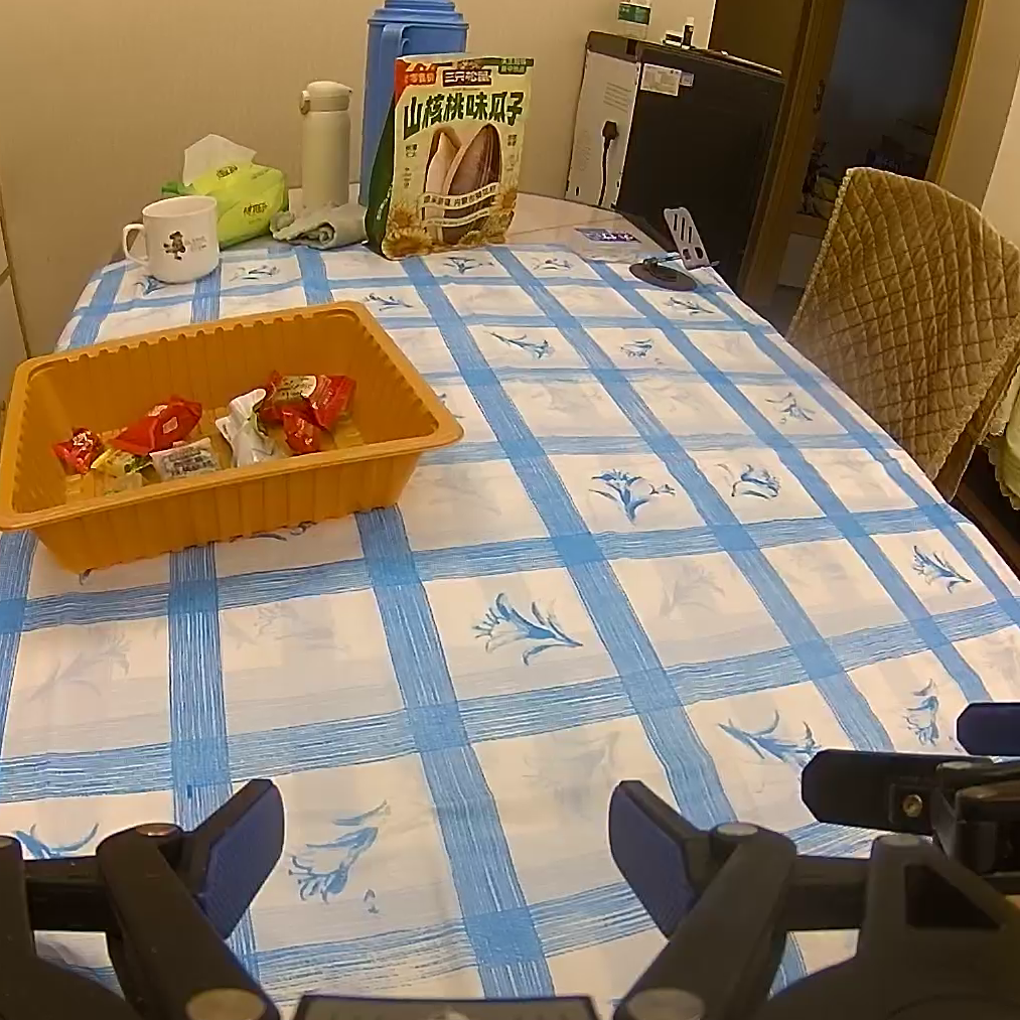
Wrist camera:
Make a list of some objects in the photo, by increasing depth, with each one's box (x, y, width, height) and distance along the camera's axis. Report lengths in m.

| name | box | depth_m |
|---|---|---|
| red candy packet | [52, 428, 52, 46] | 0.482 |
| red candy packet | [280, 408, 42, 47] | 0.501 |
| red candy packet | [107, 397, 94, 59] | 0.501 |
| red candy packet | [259, 373, 96, 57] | 0.528 |
| white mug | [123, 195, 97, 88] | 0.694 |
| green snack bag | [366, 56, 167, 202] | 0.762 |
| white thermos bottle | [300, 81, 51, 130] | 0.841 |
| black mini fridge | [566, 32, 218, 255] | 1.096 |

